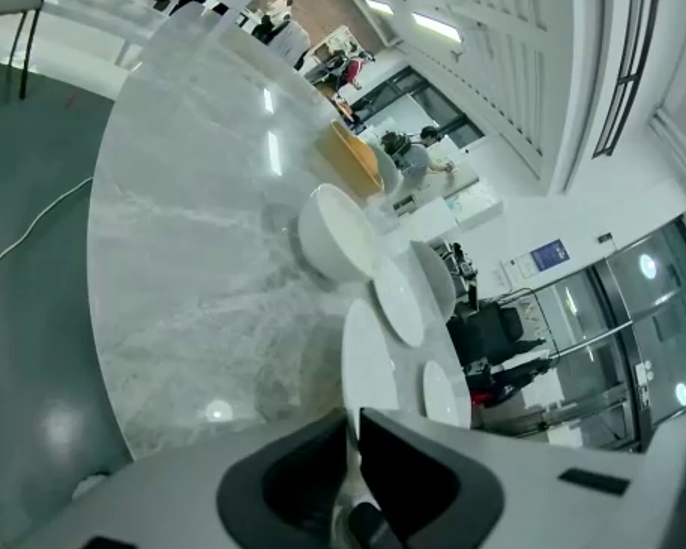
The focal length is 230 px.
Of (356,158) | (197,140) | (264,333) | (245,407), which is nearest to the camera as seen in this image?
(245,407)

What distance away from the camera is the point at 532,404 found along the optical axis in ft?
6.79

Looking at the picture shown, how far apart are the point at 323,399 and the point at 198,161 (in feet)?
0.67

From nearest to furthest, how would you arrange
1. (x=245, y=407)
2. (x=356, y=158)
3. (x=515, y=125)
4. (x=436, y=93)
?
(x=245, y=407)
(x=356, y=158)
(x=515, y=125)
(x=436, y=93)

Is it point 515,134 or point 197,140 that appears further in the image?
point 515,134

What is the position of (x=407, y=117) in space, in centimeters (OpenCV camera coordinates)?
(123.5, -310.4, 389.2)

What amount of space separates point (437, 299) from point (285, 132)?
583 mm

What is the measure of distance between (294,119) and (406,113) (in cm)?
482.3

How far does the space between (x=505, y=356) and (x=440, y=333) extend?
2.22m

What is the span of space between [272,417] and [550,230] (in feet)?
11.34

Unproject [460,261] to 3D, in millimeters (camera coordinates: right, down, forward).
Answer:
(1415, -172, 2542)

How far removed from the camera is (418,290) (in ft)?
1.62

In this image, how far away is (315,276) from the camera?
0.21 m

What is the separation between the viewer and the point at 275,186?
0.724ft

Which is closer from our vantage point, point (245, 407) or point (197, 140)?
point (245, 407)

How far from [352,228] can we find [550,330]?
10.248ft

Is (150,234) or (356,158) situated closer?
(150,234)

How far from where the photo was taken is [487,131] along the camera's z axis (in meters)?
2.95

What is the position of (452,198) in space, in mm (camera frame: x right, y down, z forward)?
(1440, -1027, 2755)

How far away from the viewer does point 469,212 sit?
260.6 centimetres

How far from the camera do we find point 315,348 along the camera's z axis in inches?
6.43

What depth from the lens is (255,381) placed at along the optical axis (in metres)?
0.11

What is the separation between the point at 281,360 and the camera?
0.13 meters
